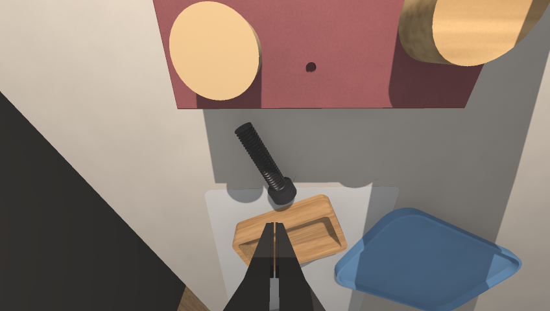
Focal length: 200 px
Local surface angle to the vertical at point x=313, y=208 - 0 deg
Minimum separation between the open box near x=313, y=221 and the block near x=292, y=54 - 10.9cm
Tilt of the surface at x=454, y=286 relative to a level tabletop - 0 deg
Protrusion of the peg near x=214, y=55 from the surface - 2.2cm
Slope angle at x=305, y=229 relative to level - 0 deg
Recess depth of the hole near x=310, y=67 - 0.3cm
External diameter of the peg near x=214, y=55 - 2.8cm
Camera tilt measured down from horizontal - 62 deg
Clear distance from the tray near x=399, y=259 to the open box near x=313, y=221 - 3.2cm
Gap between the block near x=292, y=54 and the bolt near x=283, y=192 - 2.8cm
